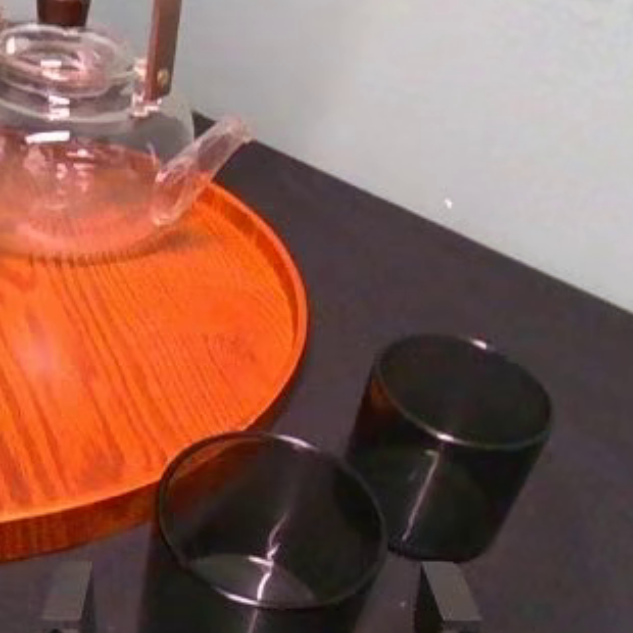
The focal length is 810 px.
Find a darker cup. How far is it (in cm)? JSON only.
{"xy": [458, 405], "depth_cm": 32.2}
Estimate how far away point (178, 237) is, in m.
0.452
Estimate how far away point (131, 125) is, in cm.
39.0
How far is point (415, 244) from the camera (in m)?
0.497
